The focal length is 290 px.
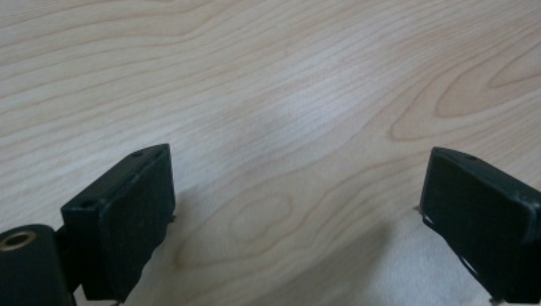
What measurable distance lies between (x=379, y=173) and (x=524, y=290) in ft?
0.191

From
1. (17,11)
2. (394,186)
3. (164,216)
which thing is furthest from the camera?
(17,11)

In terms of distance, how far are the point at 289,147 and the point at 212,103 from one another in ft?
0.125

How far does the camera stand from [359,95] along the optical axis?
13.3 centimetres

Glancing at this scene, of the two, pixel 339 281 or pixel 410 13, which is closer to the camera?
pixel 339 281

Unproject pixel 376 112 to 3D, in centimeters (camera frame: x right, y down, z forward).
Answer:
(4.8, -1.8, 12.9)

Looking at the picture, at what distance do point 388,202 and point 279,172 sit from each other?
0.143 ft

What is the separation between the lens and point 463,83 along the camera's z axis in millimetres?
143

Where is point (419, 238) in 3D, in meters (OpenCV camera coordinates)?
(0.055, 0.032, 0.106)

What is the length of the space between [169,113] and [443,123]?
0.121m

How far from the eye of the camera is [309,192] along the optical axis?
110mm

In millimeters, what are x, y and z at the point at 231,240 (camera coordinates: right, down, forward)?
(-13, 30, 100)

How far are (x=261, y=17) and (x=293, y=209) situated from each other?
0.101 metres

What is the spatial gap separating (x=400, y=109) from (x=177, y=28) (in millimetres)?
113

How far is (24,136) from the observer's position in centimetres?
11.0

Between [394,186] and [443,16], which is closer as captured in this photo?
[394,186]

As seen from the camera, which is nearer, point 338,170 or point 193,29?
point 338,170

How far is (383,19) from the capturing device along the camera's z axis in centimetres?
15.8

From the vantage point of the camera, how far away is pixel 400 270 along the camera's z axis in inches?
3.96

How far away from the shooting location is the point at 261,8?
152 millimetres

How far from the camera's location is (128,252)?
0.068m

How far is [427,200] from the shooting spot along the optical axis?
0.097 m

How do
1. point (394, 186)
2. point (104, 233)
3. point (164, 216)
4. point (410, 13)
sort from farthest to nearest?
point (410, 13), point (394, 186), point (164, 216), point (104, 233)
